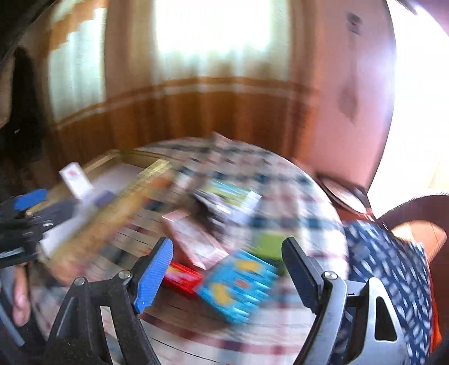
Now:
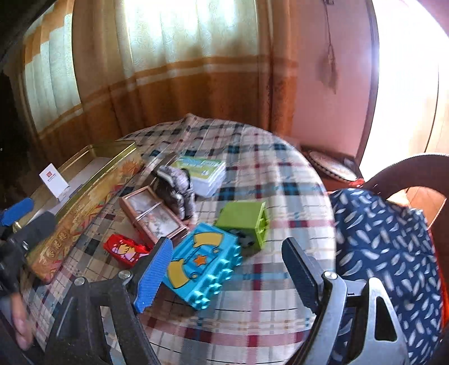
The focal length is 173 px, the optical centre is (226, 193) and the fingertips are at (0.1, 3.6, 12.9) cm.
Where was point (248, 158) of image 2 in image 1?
[275, 188]
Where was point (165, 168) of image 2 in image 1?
[203, 192]
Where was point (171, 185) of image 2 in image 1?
[209, 210]
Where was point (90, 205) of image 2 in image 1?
[119, 215]
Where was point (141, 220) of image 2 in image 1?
[179, 240]
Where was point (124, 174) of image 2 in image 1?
[154, 188]
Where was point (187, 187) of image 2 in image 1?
[223, 214]
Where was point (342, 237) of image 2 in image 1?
[349, 268]
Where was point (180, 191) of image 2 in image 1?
[217, 217]
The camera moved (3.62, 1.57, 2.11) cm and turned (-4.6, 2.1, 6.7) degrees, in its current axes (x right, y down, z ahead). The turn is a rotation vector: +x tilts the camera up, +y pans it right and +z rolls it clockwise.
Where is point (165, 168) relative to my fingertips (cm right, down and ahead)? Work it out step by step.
Same point in image 1: (203, 192)
Lens distortion: too large to triangulate
Estimated depth: about 18.9 cm
Right of the camera: about -7.0 cm
Down from the camera: about -2.9 cm
Offset = (right, down, depth) - fingertips = (-7.0, -2.9, 18.9) - (0.1, 3.6, 12.9) = (-7.1, -6.5, 6.0) cm
Would the fingertips close on that exact spot? no
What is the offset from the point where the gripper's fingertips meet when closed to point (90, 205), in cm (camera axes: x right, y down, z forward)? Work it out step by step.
Same point in image 1: (119, 215)
Lens distortion: too large to triangulate
Estimated depth: about 19.0 cm
Right of the camera: about -19.5 cm
Down from the camera: about 1.8 cm
Offset = (right, down, depth) - fingertips = (-19.5, 1.8, 19.0) - (0.1, 3.6, 12.9) = (-19.6, -1.8, 6.1) cm
Would the fingertips close on that exact spot? no
